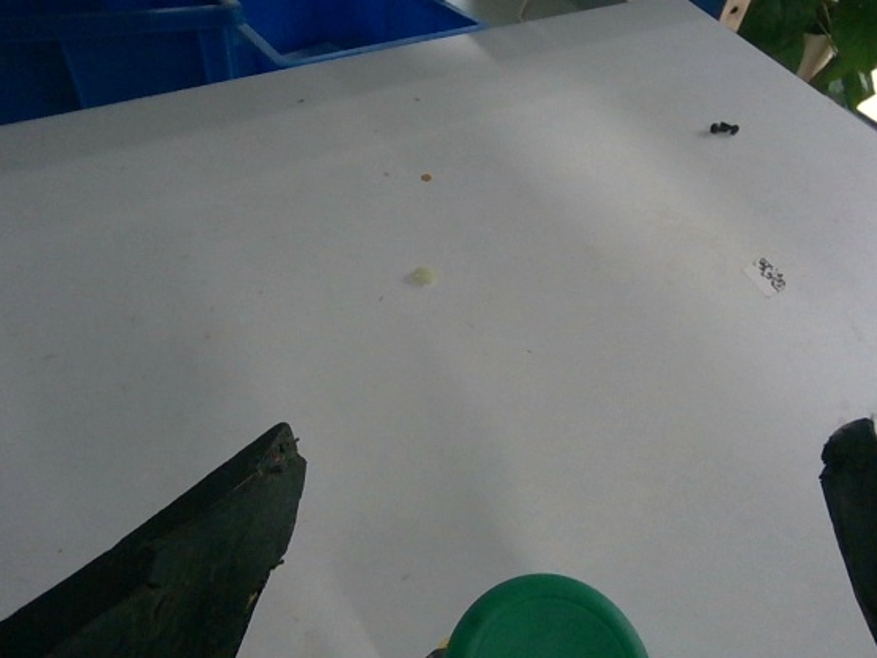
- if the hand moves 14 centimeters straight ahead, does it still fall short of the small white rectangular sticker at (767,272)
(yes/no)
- Yes.
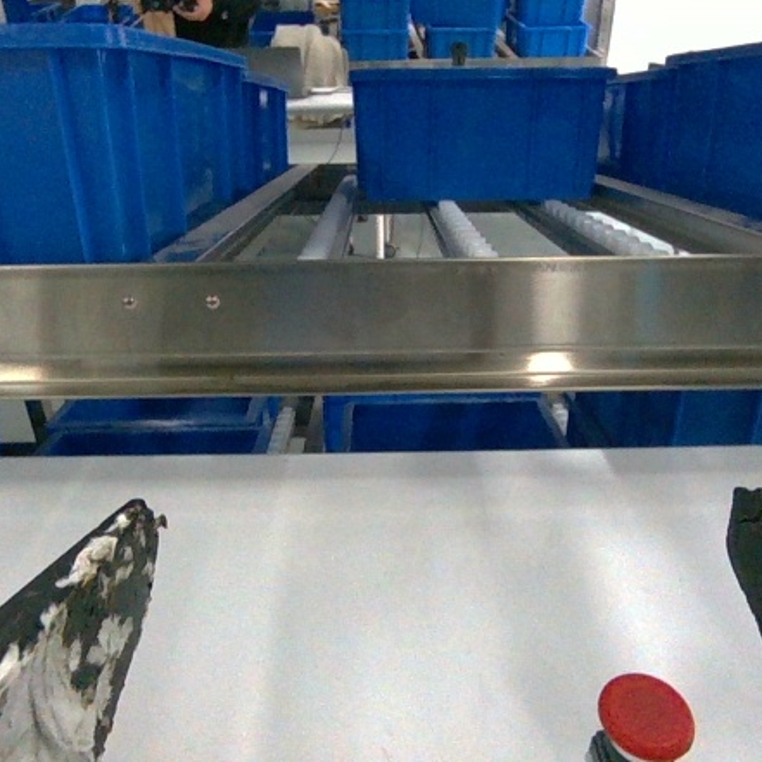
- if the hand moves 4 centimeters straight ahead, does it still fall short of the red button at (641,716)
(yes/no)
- Yes.
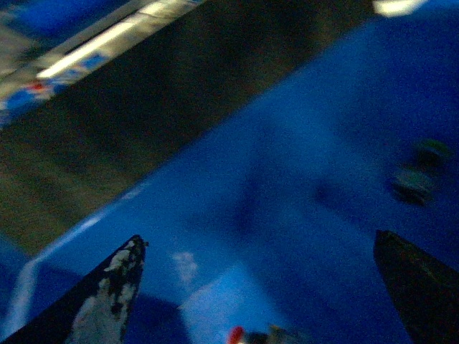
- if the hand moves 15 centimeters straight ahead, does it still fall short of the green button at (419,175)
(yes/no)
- Yes.
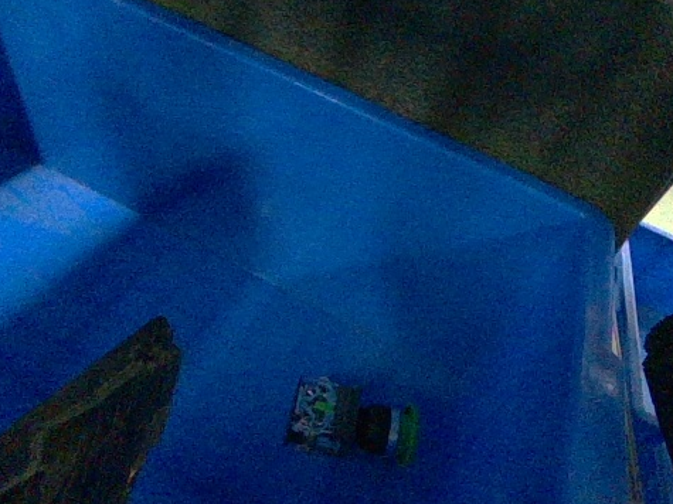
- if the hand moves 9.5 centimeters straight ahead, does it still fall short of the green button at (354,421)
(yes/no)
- Yes.
